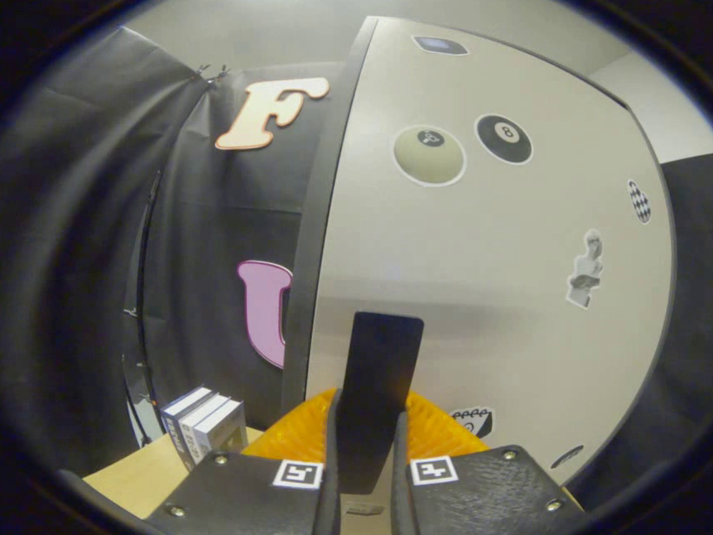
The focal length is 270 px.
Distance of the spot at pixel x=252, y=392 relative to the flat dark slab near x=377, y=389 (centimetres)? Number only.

66.2

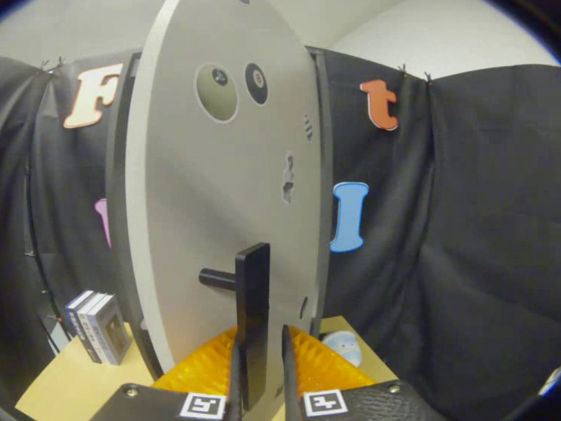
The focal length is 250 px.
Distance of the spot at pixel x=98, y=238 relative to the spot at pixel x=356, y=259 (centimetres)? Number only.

112.1

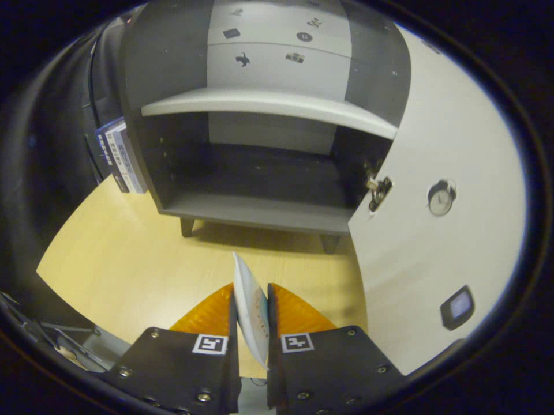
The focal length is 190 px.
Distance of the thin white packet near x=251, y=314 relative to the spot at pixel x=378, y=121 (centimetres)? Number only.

30.0

